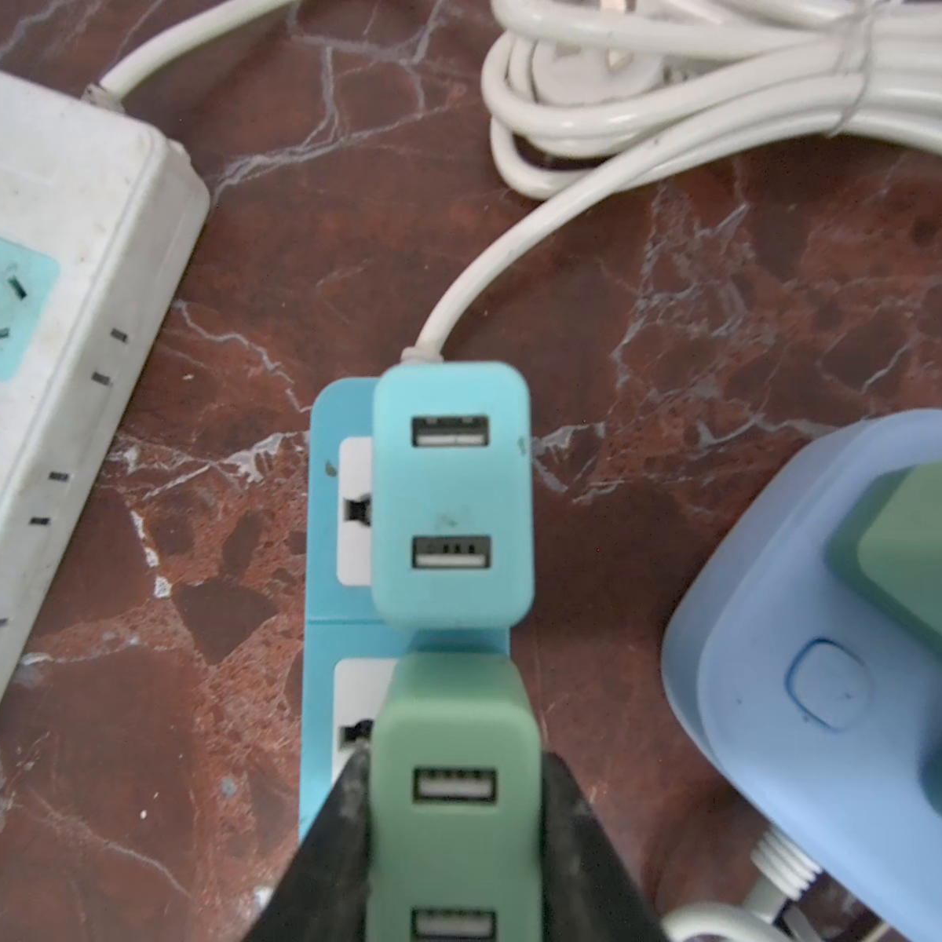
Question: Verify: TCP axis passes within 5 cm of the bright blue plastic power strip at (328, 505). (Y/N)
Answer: Y.

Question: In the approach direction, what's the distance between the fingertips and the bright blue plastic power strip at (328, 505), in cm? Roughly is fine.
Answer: Approximately 5 cm.

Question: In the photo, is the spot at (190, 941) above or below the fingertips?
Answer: Below.

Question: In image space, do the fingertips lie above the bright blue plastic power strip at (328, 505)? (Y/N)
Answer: N.

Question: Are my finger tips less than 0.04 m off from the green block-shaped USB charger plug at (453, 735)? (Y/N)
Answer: Y.

